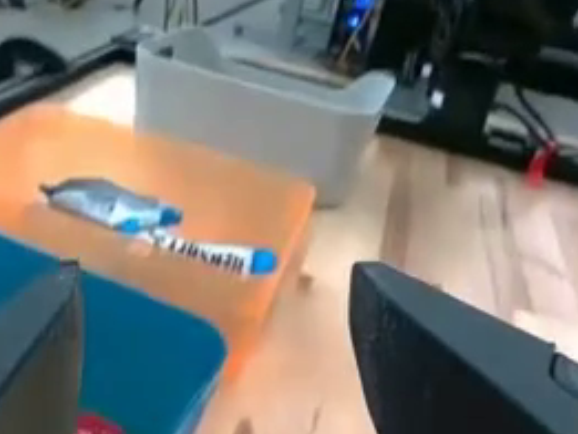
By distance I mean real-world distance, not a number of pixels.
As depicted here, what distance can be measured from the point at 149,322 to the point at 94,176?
0.187 metres

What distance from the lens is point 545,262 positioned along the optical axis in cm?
56.5

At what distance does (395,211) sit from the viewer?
1.913 ft

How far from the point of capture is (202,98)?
1.746ft

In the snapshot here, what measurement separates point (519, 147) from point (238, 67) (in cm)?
28.7

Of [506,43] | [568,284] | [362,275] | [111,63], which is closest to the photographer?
[362,275]

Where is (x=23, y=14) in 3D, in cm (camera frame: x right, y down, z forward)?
(-152.8, -117.1, 389.1)

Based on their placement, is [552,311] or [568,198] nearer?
[552,311]

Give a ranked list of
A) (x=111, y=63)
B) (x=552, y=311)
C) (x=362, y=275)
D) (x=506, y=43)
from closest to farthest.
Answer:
(x=362, y=275), (x=552, y=311), (x=506, y=43), (x=111, y=63)

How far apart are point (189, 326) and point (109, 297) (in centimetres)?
3.5

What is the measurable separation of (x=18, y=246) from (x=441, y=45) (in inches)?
21.27

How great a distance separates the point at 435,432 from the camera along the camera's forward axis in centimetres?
8.6

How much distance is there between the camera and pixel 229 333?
0.328 m

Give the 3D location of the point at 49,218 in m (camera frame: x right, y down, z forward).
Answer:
(-0.113, 0.001, 0.328)

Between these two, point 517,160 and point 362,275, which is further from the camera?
point 517,160

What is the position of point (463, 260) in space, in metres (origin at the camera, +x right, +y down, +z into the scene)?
(0.119, 0.029, 0.536)

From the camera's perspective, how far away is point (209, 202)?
0.435 meters

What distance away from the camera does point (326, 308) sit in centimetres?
43.3

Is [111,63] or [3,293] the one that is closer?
[3,293]

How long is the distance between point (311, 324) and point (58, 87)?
365mm

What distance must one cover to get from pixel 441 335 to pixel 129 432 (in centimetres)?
22.9

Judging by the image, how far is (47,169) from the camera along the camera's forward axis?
435 millimetres

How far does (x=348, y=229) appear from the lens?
0.535 m
